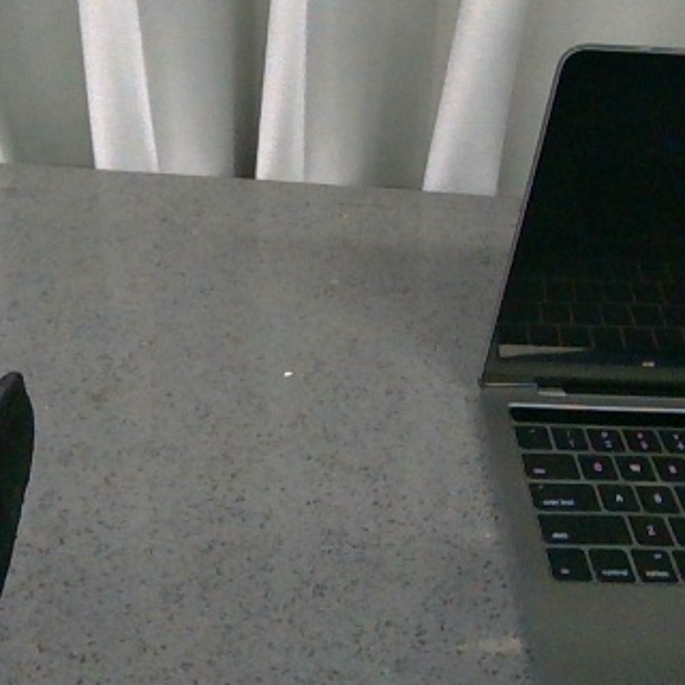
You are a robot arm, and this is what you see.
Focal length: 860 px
Input: Figure out the distance from the fingertips to the laptop at (645, 555).
a) 25.6 in b) 49.4 in c) 13.3 in
Output: c) 13.3 in
